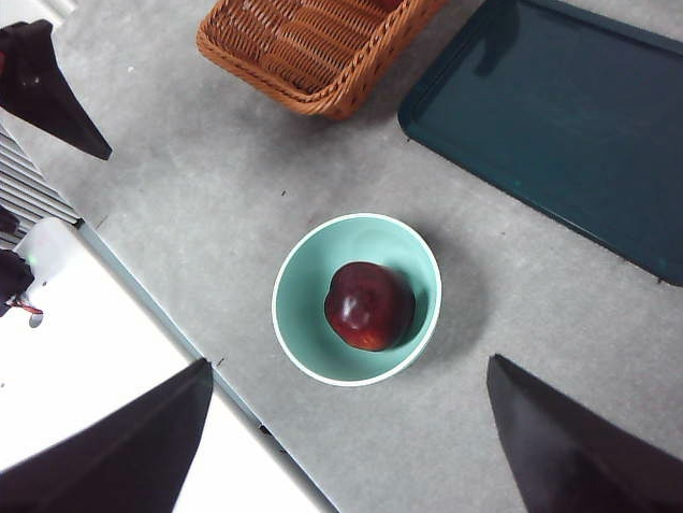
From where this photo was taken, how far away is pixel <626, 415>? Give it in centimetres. 29.2
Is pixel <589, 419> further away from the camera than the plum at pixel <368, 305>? No
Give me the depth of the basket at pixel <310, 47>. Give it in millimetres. 478
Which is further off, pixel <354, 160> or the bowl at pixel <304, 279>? pixel <354, 160>
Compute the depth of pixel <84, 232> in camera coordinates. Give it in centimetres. 52.6
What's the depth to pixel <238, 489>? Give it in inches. 14.3
